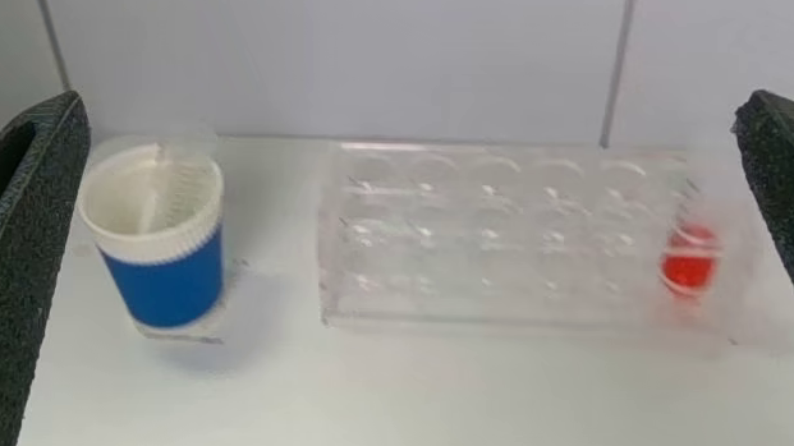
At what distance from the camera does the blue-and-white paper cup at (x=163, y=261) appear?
45.0 centimeters
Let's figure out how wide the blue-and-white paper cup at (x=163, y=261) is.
6.8 centimeters
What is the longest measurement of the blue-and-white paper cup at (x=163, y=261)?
11.0 centimeters
